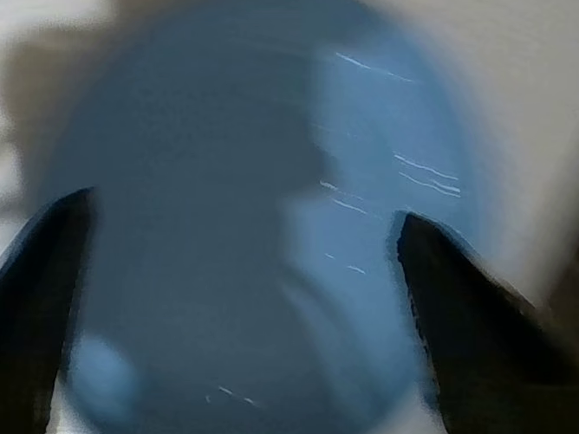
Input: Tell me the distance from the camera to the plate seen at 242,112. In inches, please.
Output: 9 in
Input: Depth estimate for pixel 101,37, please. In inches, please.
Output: 8 in
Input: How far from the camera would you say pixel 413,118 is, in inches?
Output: 11 in
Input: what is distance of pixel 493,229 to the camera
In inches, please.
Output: 12 in
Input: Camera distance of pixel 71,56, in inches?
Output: 8 in
